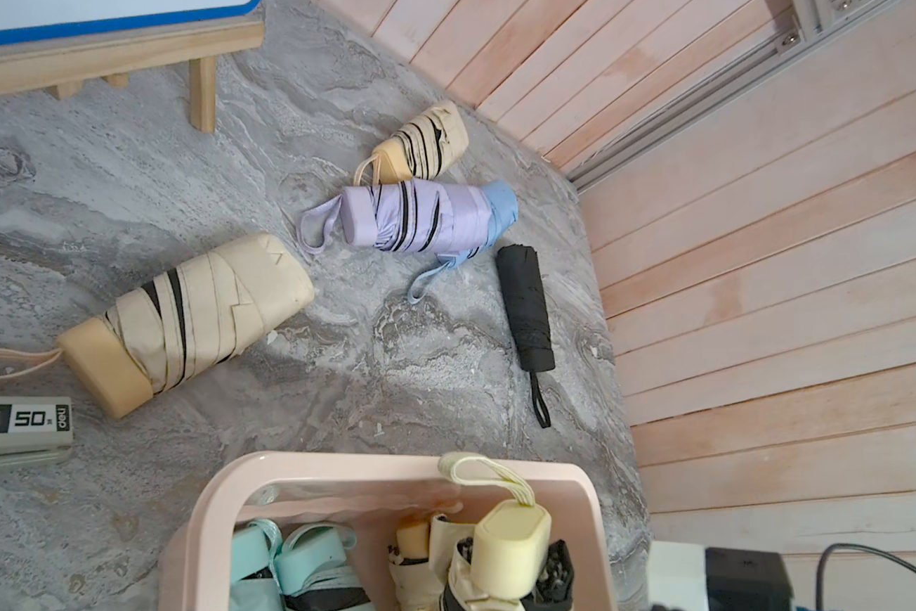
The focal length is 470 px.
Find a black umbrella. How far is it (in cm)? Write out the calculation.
Position in the image: (515, 260)
Endpoints: (513, 245), (549, 426)
Size in the image = √((549 − 513)² + (426 − 245)²) = 185 px
Physical size ≈ 21.6 cm
Distance = focal length × physical size ÷ size in the image = 470 × 21.6 ÷ 185 = 54.9 cm
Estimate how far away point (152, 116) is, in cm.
34.8
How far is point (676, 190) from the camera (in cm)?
76.5
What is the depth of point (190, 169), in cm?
35.8
